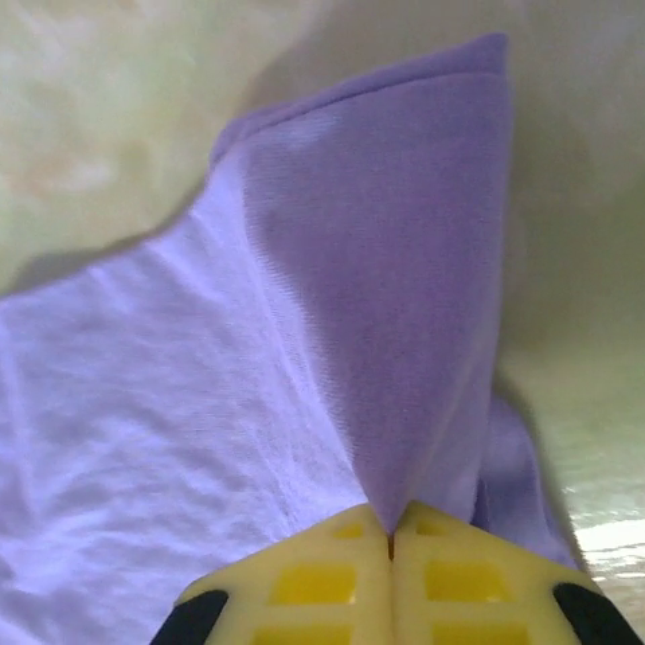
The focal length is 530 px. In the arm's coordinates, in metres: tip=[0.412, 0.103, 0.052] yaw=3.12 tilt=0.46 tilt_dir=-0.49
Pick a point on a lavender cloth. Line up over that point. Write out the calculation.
Lavender cloth: pixel (270, 368)
Spot straight below the gripper: (441, 453)
Offset right in the picture ≈ -0.052 m
Offset up in the picture ≈ 0.011 m
Picture right, in the arm's axes = (cos(yaw), sin(yaw)) = (cos(3.12), sin(3.12)) = (-1.000, 0.022)
Picture up, in the arm's axes = (-sin(yaw), cos(yaw)) = (-0.022, -1.000)
Move = offset right · picture right + offset up · picture up = -0.052 · (-1.000, 0.022) + 0.011 · (-0.022, -1.000) = (0.052, -0.012) m
New position = tip + move = (0.412, 0.103) + (0.052, -0.012) = (0.464, 0.091) m
Length of the move = √(0.052² + (-0.012)²) = 0.053 m
Already lined up (within 0.02 m)? 0.053 ≥ 0.02, so no
